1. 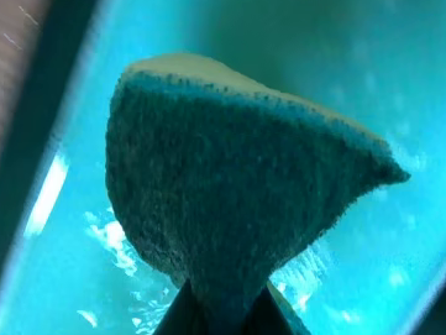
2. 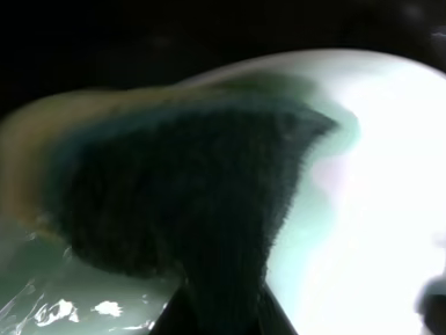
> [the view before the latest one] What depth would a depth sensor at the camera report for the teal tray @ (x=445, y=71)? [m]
Its depth is about 0.153 metres.
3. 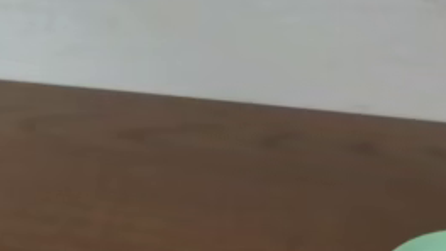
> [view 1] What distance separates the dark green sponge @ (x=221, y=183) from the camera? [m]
Roughly 0.079 metres from the viewpoint.
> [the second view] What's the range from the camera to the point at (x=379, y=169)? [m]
Estimated at 0.122 metres.
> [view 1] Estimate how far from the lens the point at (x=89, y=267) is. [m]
Roughly 0.178 metres.
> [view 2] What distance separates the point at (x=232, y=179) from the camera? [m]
0.095 metres.
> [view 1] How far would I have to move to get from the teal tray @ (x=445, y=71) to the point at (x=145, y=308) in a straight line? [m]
Somewhere around 0.161 metres.
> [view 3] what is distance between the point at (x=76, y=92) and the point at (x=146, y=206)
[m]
Roughly 0.233 metres in a straight line.
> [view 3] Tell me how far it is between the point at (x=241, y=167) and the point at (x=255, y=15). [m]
approx 0.173 metres
